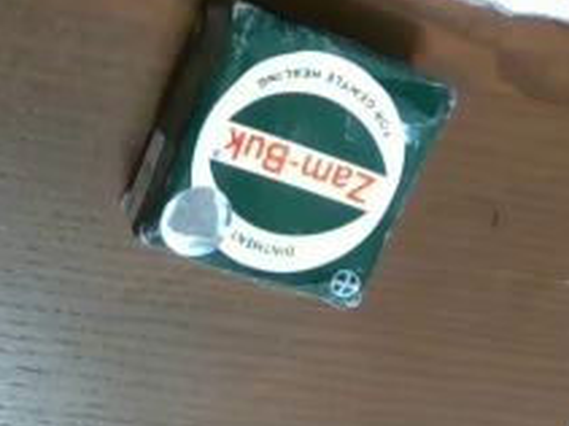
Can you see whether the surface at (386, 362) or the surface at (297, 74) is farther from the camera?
the surface at (386, 362)
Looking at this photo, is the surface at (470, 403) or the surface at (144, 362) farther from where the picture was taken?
the surface at (470, 403)
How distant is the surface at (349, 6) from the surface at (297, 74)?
roughly 4.0 cm
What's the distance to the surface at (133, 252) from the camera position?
roughly 23.2 cm
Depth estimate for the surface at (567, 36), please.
roughly 26.5 cm
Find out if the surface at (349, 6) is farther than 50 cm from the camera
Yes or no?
no
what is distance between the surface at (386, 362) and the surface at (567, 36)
roughly 10.8 cm
